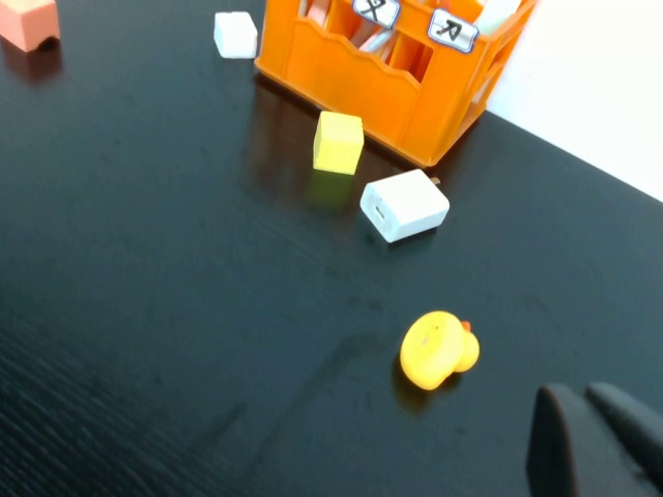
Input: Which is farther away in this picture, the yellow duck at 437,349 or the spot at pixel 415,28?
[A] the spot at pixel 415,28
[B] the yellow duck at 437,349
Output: [A]
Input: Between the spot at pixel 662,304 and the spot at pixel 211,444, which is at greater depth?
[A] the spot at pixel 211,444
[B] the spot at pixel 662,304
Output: [B]
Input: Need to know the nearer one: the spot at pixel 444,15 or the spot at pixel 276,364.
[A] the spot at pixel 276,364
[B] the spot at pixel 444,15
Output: [A]
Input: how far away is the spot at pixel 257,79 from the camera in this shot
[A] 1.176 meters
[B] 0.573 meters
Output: [B]
